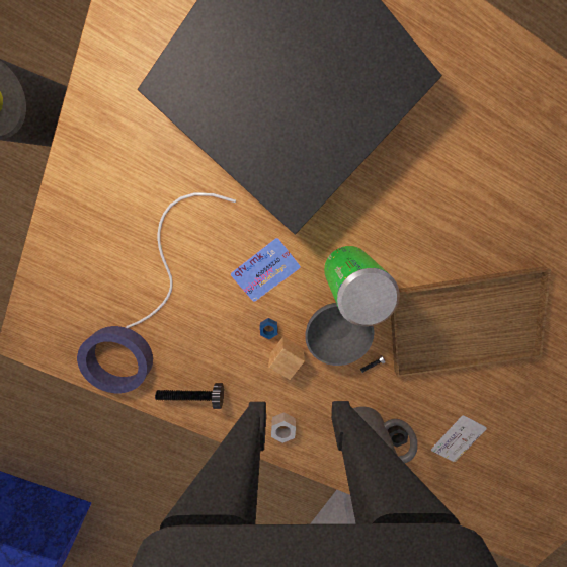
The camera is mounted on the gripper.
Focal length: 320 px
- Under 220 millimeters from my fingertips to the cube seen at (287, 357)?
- no
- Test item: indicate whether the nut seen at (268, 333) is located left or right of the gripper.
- left
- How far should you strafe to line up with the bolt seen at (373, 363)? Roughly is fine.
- 132 millimeters right
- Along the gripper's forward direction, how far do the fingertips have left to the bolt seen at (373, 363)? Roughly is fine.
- 300 millimeters
